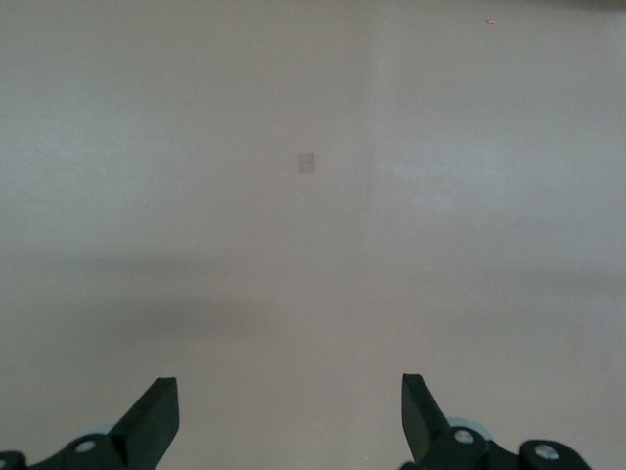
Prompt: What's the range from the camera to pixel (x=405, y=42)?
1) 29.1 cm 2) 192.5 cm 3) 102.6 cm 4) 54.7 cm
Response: 4

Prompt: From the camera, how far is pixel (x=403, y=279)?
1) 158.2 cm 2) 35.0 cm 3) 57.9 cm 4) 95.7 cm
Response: 3

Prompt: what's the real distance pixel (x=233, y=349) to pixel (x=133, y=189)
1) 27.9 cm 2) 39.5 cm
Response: 1

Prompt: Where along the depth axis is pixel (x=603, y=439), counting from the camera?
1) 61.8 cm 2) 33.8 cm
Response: 1

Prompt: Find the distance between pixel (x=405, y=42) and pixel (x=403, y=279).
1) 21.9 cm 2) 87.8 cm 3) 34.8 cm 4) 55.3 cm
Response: 3

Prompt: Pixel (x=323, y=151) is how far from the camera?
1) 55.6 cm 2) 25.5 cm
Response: 1

